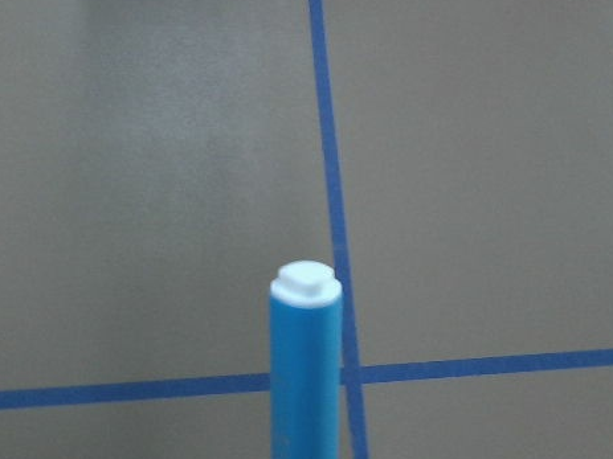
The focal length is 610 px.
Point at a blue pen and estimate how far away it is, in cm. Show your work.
Location: (303, 394)
Opposite edges: (270, 390), (338, 390)
Span in pixels = 338 − 270 = 68 px
Real span ≈ 1.5 cm
Depth = focal length × real span ÷ span in pixels = 610 × 1.5 ÷ 68 = 13.5 cm
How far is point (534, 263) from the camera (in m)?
0.40
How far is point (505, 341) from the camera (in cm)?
37.9
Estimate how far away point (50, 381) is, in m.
0.35
